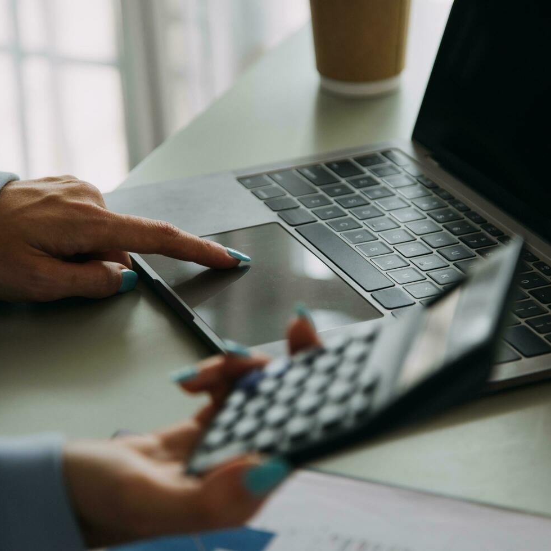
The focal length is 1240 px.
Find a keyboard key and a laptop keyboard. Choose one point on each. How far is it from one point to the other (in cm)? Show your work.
Keyboard key: pixel (344, 257), depth: about 63.8 cm
Laptop keyboard: pixel (427, 245), depth: about 65.2 cm
Gap in the image plane: about 4.4 cm
Depth gap = 65.2 - 63.8 = 1.4 cm
Straight-line distance = sqrt(gap in the image plane^2 + depth gap^2) = sqrt(4.4^2 + 1.4^2) = 4.6 cm
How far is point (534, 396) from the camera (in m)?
0.555
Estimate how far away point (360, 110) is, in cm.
86.3
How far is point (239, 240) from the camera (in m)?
0.656
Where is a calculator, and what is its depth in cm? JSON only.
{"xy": [367, 376], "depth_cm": 44.6}
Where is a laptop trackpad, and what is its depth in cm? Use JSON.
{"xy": [263, 288], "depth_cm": 61.1}
